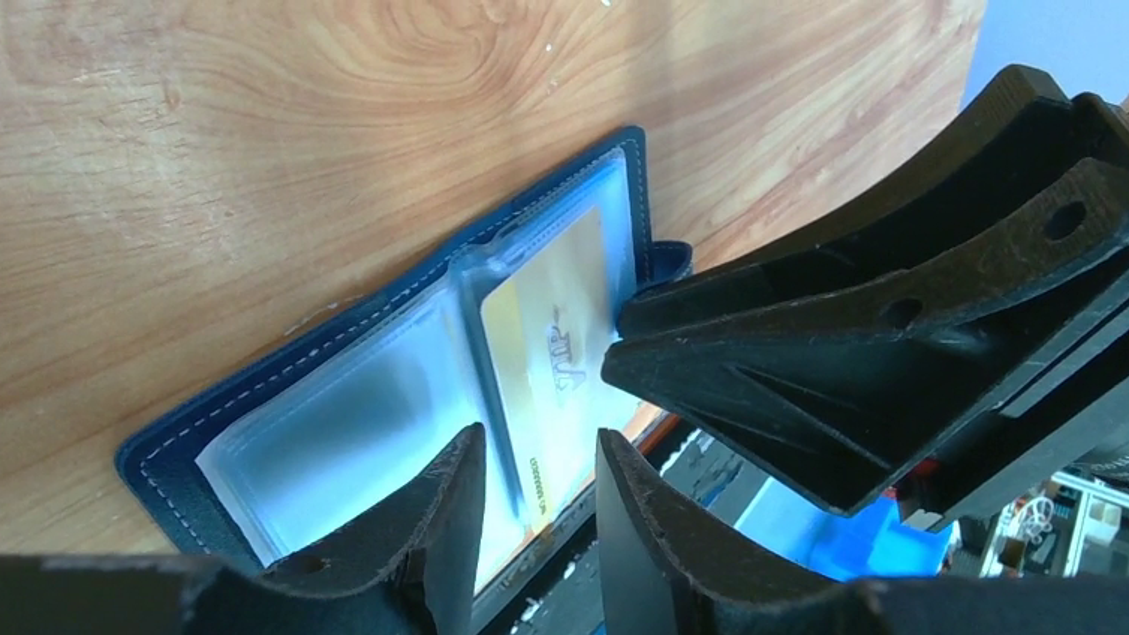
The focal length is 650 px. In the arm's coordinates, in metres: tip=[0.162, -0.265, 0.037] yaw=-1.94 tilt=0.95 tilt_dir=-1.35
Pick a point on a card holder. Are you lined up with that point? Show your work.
Card holder: at (312, 433)
Where the gripper would land, going straight down: (466, 408)
Offset right in the image ≈ -0.043 m
Offset up in the image ≈ 0.010 m (as if seen from straight overhead; perspective puts the point's pixel below the landing spot)
Image right, in the arm's axes = (cos(yaw), sin(yaw)) = (cos(-1.94), sin(-1.94)) = (-0.361, -0.933)
Image up, in the arm's axes = (-sin(yaw), cos(yaw)) = (0.933, -0.361)
Move = offset right * image right + offset up * image up = -0.043 * (-0.361, -0.933) + 0.010 * (0.933, -0.361) = (0.025, 0.037) m
Target = tip + move = (0.162, -0.265) + (0.025, 0.037) = (0.187, -0.228) m
Distance to move = sqrt(0.025^2 + 0.037^2) = 0.045 m
Lined up (within 0.02 m)? 0.045 >= 0.02, so no
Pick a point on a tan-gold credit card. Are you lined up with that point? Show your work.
Tan-gold credit card: at (545, 313)
Where the gripper would land, going straight down: (466, 408)
Offset right in the image ≈ 0.025 m
Offset up in the image ≈ 0.019 m
Image right, in the arm's axes = (cos(yaw), sin(yaw)) = (cos(-1.94), sin(-1.94)) = (-0.361, -0.933)
Image up, in the arm's axes = (-sin(yaw), cos(yaw)) = (0.933, -0.361)
Move = offset right * image right + offset up * image up = 0.025 * (-0.361, -0.933) + 0.019 * (0.933, -0.361) = (0.009, -0.030) m
Target = tip + move = (0.162, -0.265) + (0.009, -0.030) = (0.171, -0.295) m
Distance to move = sqrt(0.009^2 + (-0.030)^2) = 0.031 m
Lined up (within 0.02 m)? 0.031 >= 0.02, so no
